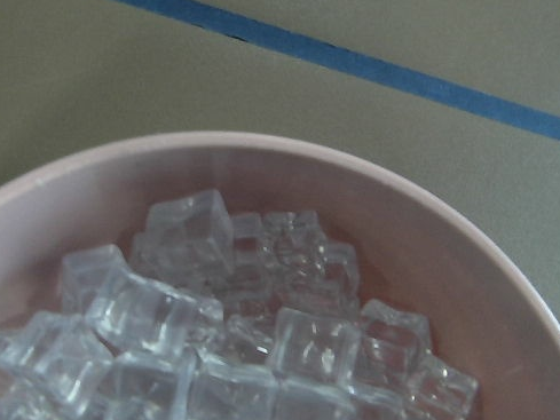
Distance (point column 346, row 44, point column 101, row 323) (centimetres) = 15.2
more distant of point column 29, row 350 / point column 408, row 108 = point column 408, row 108
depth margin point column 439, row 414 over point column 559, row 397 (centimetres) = 3.2
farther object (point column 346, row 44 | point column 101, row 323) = point column 346, row 44
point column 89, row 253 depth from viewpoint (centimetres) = 17.3
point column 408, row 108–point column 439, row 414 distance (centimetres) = 12.5
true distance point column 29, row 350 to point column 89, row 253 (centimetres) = 3.6
